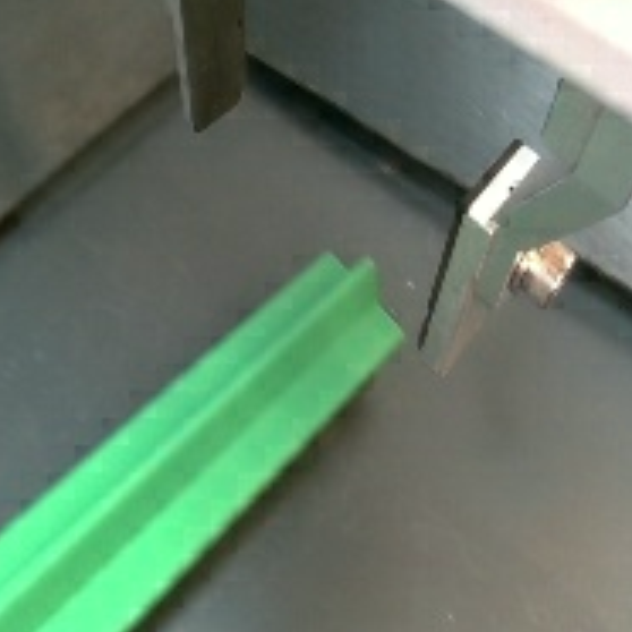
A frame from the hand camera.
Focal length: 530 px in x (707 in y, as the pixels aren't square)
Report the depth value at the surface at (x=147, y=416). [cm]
14.4 cm
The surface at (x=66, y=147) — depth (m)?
0.208 m
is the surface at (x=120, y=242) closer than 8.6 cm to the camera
no
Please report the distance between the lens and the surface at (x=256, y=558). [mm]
152 mm
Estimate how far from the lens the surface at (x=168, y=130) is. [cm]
23.5 cm
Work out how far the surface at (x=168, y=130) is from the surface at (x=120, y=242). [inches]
2.1 in
